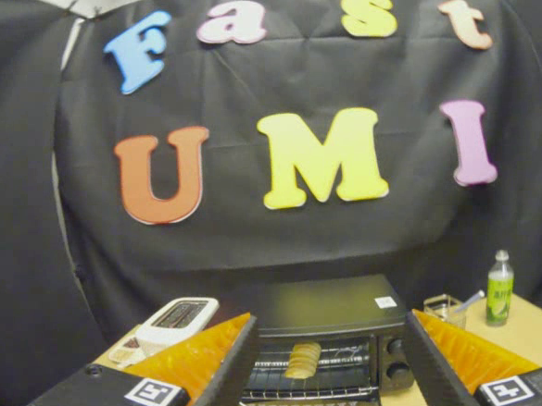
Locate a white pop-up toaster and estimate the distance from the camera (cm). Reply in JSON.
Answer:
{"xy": [178, 320], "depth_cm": 52.1}

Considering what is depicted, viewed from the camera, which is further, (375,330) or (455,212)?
(455,212)

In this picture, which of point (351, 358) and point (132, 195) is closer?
point (351, 358)

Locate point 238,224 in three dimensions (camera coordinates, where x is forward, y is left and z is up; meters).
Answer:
(0.816, 0.089, -0.065)

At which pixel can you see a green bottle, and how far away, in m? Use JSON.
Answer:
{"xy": [498, 290], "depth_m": 0.475}

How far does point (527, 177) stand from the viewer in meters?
0.731

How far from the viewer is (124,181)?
85.9 cm

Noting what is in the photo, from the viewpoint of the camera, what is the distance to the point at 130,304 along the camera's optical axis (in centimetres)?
85.9

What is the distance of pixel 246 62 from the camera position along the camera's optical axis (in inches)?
34.31

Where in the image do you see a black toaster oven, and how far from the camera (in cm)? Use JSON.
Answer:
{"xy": [324, 309], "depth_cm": 44.3}

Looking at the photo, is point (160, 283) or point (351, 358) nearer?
point (351, 358)

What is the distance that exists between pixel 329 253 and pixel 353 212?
143 millimetres

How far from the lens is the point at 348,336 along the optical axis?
14.08 inches

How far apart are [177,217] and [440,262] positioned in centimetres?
76.4

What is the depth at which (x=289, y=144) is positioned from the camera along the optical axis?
2.740ft

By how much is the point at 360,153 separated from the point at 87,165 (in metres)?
0.855

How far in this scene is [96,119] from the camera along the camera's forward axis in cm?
88.0

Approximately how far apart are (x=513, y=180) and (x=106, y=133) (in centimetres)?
134.5

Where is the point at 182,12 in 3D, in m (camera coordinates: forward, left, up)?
(0.904, 0.389, 0.823)

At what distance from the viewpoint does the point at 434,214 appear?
0.750 metres

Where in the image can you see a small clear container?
(445, 309)
